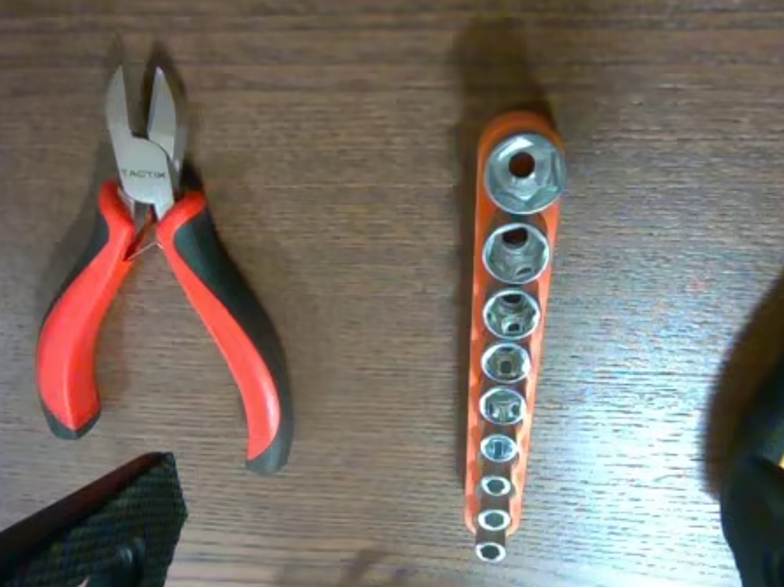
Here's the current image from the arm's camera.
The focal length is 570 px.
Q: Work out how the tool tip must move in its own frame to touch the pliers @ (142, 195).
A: 2.8in to the left, 1.3in up, 2.1in forward
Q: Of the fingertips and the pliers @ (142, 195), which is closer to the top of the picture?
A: the pliers @ (142, 195)
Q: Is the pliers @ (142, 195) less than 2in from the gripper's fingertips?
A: no
